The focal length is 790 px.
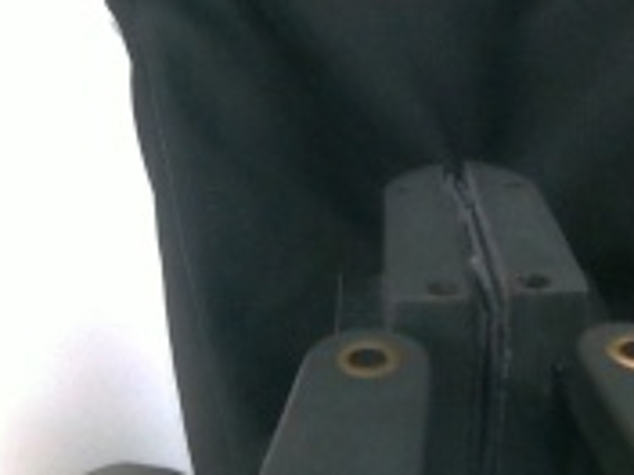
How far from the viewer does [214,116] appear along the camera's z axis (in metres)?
0.173

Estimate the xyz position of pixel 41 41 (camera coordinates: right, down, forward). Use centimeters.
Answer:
(-7.6, -5.5, 22.1)

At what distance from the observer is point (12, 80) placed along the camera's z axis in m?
0.217

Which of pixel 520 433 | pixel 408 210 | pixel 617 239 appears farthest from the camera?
pixel 617 239

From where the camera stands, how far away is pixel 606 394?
0.220 feet

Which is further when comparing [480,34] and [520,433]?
[480,34]

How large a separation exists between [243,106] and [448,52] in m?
0.048

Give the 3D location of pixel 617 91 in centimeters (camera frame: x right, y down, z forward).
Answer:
(6.7, -3.2, 16.6)

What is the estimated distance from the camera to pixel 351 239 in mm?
161

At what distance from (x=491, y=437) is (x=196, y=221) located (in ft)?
0.304

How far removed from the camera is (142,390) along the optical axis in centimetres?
16.6

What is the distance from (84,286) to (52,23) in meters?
0.086

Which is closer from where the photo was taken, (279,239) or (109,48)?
(279,239)

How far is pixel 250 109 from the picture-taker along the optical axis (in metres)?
0.174

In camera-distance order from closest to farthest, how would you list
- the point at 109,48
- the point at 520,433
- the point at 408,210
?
the point at 520,433
the point at 408,210
the point at 109,48

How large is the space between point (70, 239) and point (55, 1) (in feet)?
0.264

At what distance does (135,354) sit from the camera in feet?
0.558

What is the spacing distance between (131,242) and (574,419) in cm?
12.7

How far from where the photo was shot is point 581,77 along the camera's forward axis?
172 millimetres

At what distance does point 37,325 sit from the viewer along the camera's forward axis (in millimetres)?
179

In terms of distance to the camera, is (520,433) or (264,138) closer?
(520,433)

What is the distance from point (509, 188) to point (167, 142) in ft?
0.278

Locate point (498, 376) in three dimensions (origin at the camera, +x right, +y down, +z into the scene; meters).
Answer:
(0.020, 0.015, 0.084)
